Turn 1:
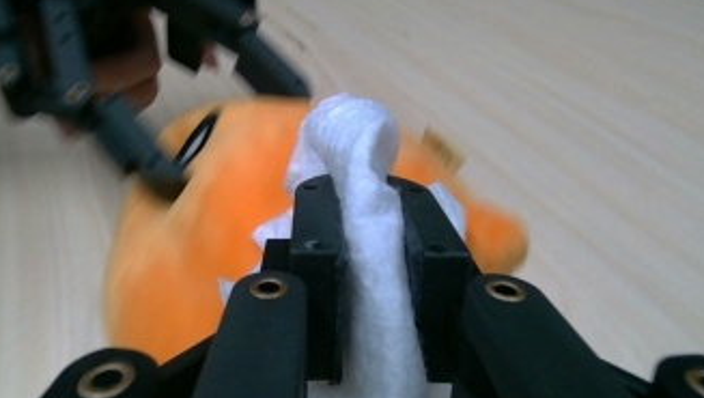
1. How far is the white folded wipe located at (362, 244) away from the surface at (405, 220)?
10 mm
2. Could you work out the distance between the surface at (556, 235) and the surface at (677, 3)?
311 mm
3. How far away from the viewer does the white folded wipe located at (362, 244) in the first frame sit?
87 mm
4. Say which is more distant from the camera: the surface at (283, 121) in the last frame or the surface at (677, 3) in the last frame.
the surface at (677, 3) in the last frame
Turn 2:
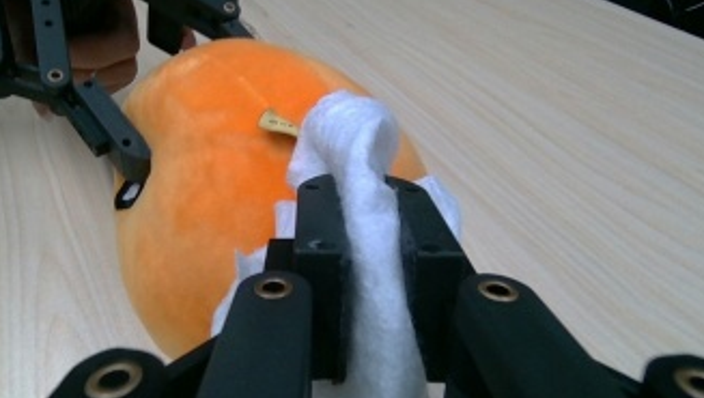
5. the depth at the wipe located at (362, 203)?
92 mm
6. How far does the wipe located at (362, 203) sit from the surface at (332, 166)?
19 mm
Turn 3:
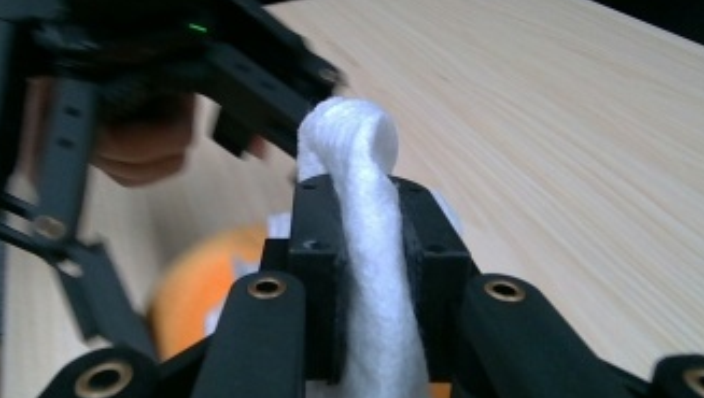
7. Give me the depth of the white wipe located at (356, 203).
92 mm
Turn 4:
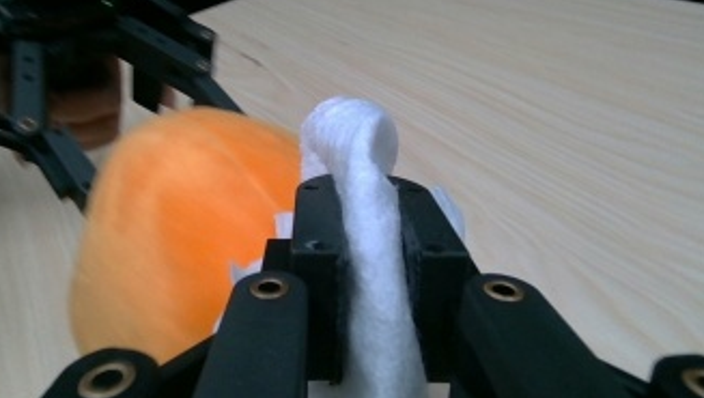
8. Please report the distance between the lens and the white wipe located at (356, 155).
100 mm
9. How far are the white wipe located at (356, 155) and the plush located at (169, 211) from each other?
53 mm
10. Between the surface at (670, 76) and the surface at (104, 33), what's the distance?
377 mm
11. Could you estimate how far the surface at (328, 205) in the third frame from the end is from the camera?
89 mm
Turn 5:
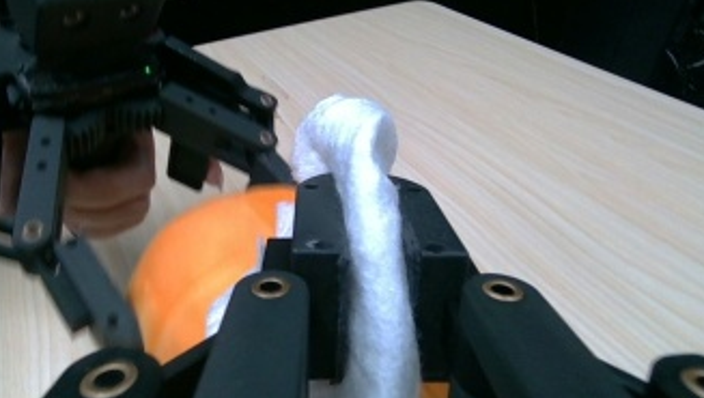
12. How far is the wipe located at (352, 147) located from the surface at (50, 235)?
89 mm
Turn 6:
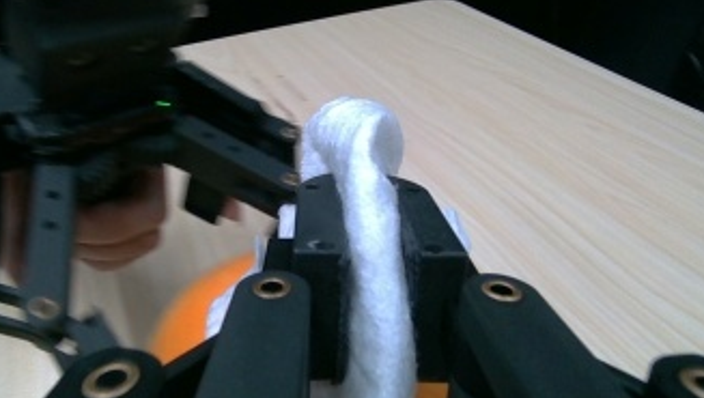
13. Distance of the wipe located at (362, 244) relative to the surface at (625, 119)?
429 mm
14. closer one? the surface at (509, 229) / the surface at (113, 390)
the surface at (113, 390)
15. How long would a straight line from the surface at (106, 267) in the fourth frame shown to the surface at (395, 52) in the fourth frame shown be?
366 mm
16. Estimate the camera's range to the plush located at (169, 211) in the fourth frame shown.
117 mm
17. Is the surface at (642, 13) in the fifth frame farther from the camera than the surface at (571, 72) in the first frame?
yep
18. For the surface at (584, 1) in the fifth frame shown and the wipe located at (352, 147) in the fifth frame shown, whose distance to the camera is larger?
the surface at (584, 1) in the fifth frame shown
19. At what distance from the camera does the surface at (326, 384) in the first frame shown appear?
83 mm
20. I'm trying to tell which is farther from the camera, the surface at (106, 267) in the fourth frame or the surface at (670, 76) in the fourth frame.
the surface at (670, 76) in the fourth frame
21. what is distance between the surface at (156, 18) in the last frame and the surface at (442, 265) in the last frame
102 mm
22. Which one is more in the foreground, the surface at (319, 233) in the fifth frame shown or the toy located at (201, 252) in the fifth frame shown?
the surface at (319, 233) in the fifth frame shown
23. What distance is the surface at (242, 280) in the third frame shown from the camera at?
71 mm
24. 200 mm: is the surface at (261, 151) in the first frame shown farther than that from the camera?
nope
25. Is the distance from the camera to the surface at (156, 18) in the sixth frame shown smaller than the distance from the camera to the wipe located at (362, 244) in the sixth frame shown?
nope
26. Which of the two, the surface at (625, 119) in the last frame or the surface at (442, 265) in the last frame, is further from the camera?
the surface at (625, 119) in the last frame
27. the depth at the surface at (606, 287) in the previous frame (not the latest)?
279 mm
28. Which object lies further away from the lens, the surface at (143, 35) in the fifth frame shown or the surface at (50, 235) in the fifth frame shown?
the surface at (143, 35) in the fifth frame shown
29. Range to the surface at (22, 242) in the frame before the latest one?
121 mm
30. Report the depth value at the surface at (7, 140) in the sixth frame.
137 mm
